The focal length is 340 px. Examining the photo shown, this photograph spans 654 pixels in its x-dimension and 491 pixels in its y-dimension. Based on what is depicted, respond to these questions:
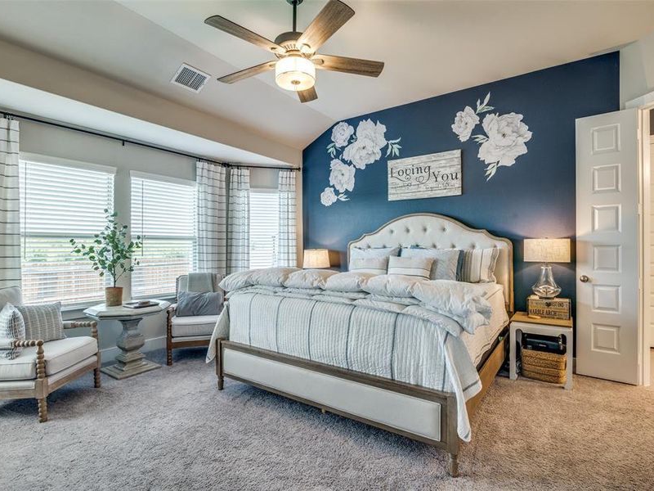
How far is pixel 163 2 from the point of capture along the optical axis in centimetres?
265

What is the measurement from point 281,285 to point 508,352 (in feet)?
7.61

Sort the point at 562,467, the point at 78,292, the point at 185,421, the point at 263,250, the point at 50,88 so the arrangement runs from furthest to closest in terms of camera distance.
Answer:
the point at 263,250
the point at 78,292
the point at 50,88
the point at 185,421
the point at 562,467

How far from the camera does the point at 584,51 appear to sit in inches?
127

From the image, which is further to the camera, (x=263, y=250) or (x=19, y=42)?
(x=263, y=250)

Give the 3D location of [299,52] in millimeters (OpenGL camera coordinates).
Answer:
(-188, 1334, -2356)

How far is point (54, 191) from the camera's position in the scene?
3553 millimetres

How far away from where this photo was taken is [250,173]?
5276 mm

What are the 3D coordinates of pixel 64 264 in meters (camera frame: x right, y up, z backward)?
(-2.77, -0.20, -3.64)

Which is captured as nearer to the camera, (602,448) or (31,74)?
(602,448)

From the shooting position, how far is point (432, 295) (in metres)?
1.97

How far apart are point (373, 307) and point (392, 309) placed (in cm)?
15

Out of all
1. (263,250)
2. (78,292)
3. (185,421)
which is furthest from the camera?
(263,250)

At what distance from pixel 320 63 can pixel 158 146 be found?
2.79 m

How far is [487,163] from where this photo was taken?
12.9 ft

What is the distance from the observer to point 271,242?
5410 millimetres

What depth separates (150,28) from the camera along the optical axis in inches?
115

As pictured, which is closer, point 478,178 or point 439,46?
point 439,46

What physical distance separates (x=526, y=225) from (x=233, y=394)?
3428 mm

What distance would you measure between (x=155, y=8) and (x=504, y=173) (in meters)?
3.72

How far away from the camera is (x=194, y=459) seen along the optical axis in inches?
78.5

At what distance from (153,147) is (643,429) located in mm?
5371

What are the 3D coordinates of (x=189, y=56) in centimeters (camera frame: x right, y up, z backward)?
(-132, 181, -328)
